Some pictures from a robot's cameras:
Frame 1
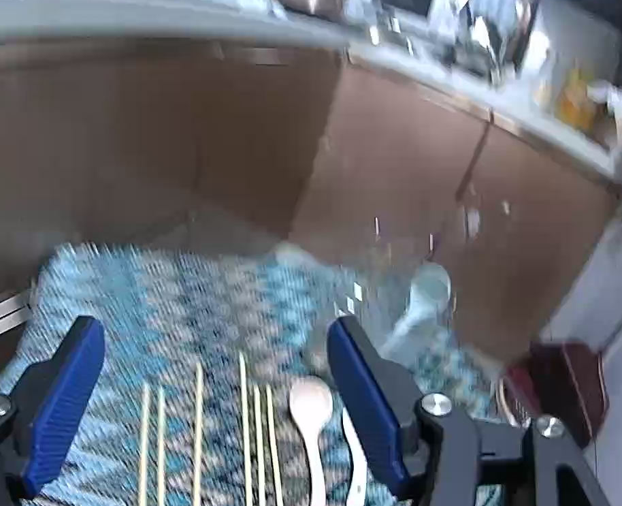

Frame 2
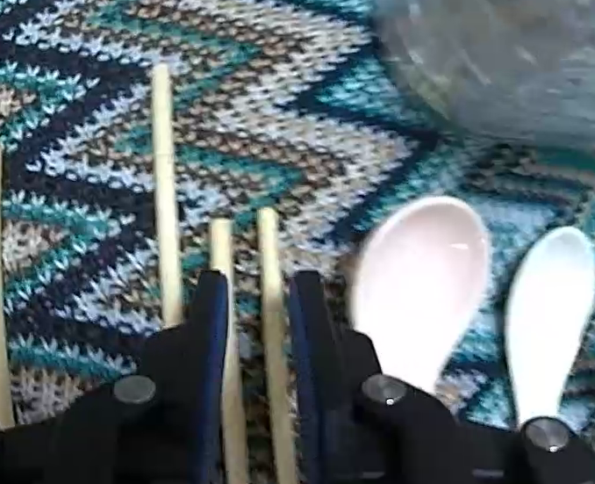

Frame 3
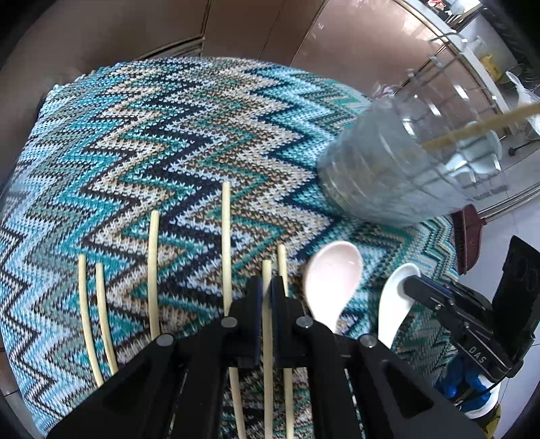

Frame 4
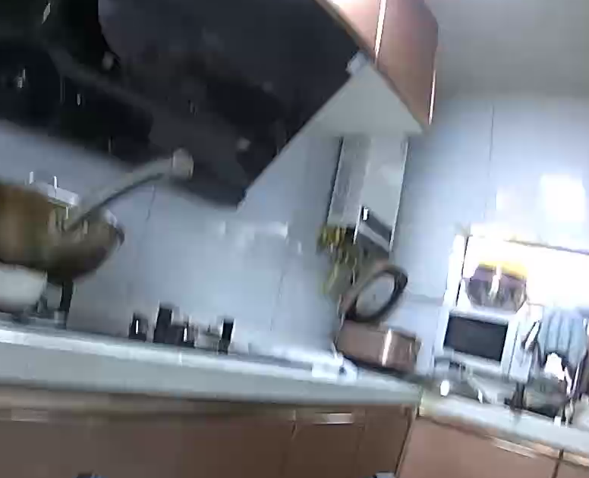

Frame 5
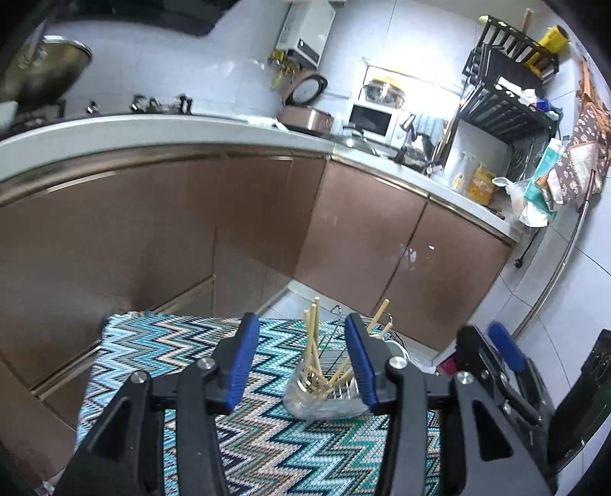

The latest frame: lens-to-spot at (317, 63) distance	44 inches.
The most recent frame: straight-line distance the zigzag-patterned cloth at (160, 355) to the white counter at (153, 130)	14 inches.
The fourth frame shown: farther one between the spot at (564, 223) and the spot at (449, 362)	The spot at (564, 223).
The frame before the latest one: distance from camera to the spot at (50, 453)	16 inches.
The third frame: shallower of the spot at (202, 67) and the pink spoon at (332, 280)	The pink spoon at (332, 280).
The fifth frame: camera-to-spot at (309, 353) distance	10 inches.
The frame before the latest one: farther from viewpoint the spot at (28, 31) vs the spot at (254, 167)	The spot at (254, 167).
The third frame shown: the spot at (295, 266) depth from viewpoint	6 inches.
